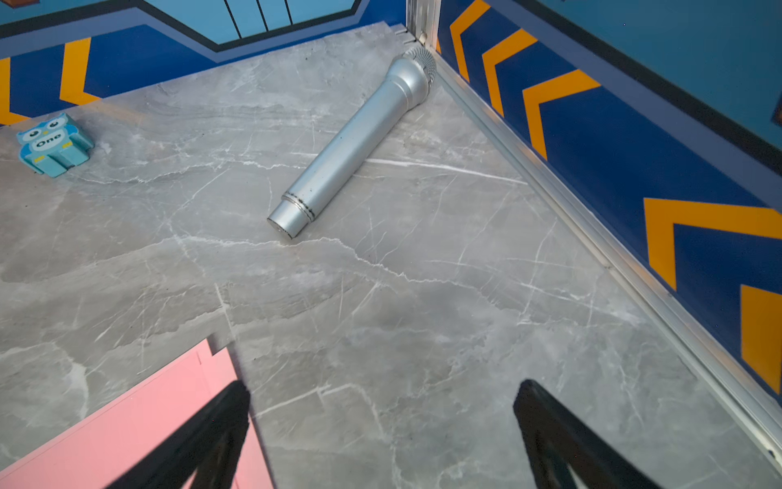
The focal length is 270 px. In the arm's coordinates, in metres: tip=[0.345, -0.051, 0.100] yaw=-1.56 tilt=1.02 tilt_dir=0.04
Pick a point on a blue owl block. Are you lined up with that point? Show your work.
Blue owl block: at (63, 155)
Where the gripper would land if lowered straight down: (391, 407)
Gap right in the picture: about -0.335 m
Gap up in the picture: about 0.208 m
Picture right, in the arm's axes = (cos(yaw), sin(yaw)) = (cos(-1.56), sin(-1.56)) = (0.011, -1.000)
Picture up, in the arm's axes = (-sin(yaw), cos(yaw)) = (1.000, 0.011)
Move = gap right * picture right + gap up * picture up = -0.335 * (0.011, -1.000) + 0.208 * (1.000, 0.011) = (0.204, 0.337) m
Target = tip + move = (0.345, -0.051) + (0.204, 0.337) = (0.549, 0.286) m
Length of the move = sqrt(0.204^2 + 0.337^2) = 0.394 m
Lined up (within 0.02 m)? 0.394 >= 0.02, so no
